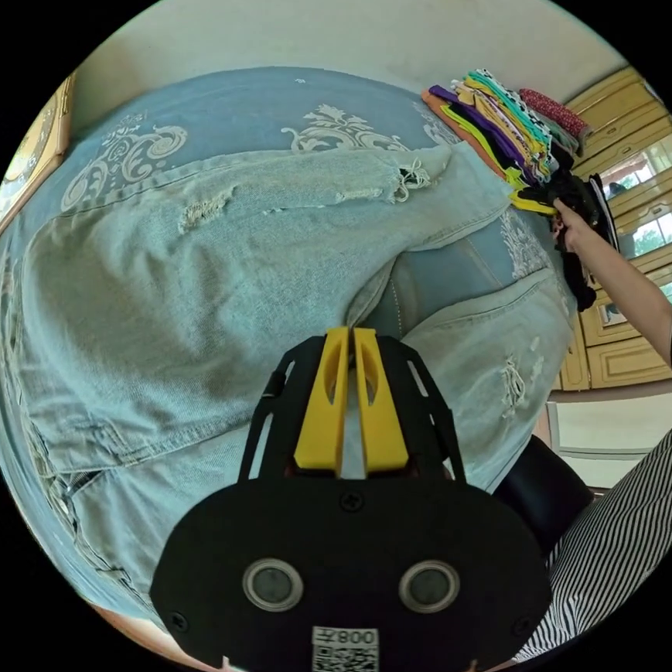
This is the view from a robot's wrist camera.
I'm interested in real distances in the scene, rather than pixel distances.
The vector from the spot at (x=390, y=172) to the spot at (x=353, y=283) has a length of 171 mm.
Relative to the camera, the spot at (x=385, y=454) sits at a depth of 62 mm.
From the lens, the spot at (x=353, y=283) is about 194 mm away.
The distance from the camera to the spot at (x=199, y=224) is 166 mm.
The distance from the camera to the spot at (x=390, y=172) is 224 mm.
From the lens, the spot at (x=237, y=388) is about 150 mm away.
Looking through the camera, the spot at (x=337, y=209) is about 213 mm away.
